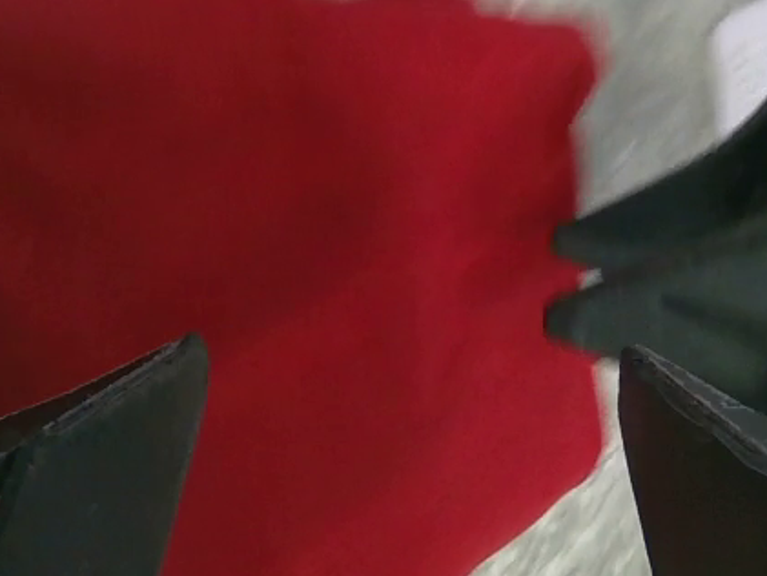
The axial distance from the jaws to the red cloth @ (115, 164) is 6 centimetres.
The arm's lateral step to align the jaws with the red cloth is 8 centimetres left.
